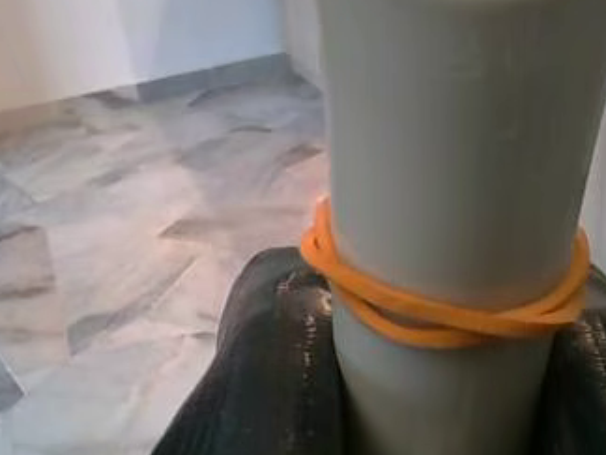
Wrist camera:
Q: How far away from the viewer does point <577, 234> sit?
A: Close to 66 mm.
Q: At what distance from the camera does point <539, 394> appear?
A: Looks like 72 mm.
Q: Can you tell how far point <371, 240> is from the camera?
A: 60 mm from the camera.
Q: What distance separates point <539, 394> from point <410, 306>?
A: 21 mm
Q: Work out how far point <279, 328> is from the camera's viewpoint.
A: The camera is 72 mm from point <279, 328>.
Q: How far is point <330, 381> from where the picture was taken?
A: Around 69 mm.
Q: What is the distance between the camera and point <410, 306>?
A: Looks like 59 mm.
